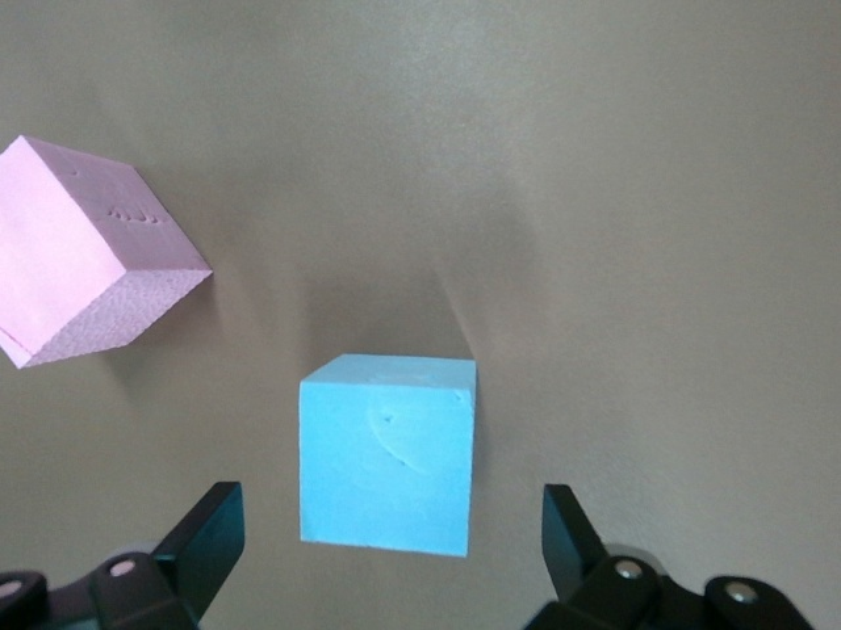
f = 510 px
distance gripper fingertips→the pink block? 0.137m
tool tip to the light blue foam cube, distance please 0.030m
